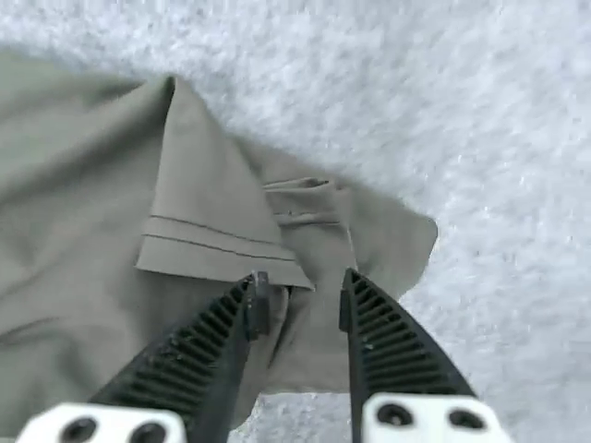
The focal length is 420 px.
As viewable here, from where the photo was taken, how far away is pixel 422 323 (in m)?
0.248

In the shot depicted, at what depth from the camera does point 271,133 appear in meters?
0.197

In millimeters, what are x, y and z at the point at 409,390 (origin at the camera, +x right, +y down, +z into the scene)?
(24, 34, 82)

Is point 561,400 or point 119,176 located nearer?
point 119,176

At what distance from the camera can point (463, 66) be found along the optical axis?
23.0cm

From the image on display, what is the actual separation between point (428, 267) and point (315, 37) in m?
0.139

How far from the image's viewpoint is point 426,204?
9.23 inches

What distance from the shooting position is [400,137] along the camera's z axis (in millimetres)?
222

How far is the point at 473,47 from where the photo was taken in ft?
0.757

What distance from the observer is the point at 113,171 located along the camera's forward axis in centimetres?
16.7

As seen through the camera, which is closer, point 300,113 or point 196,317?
point 196,317

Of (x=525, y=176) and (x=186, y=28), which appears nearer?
(x=186, y=28)

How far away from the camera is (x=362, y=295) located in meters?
0.115

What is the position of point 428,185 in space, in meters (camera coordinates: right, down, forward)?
(0.080, -0.017, 0.233)

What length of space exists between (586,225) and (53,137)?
324 millimetres

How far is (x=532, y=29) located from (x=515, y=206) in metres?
0.104

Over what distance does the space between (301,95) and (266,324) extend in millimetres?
118

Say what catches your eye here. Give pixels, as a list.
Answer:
- stitched hem [213, 244]
